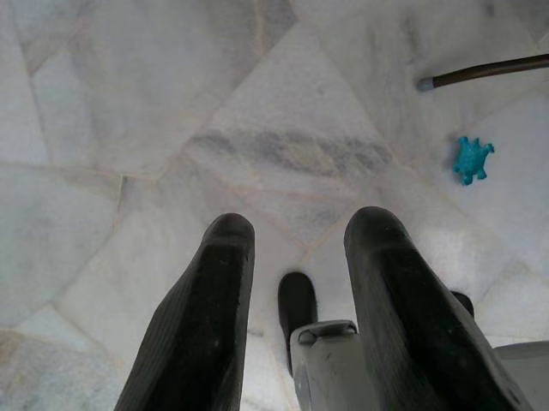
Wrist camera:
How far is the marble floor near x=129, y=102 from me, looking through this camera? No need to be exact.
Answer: 0.68 metres
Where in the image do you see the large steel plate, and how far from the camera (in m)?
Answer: no large steel plate visible
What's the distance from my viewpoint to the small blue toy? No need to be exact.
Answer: 0.66 metres
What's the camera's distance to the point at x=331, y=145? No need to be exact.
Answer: 0.67 metres
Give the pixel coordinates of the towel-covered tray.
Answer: not in frame
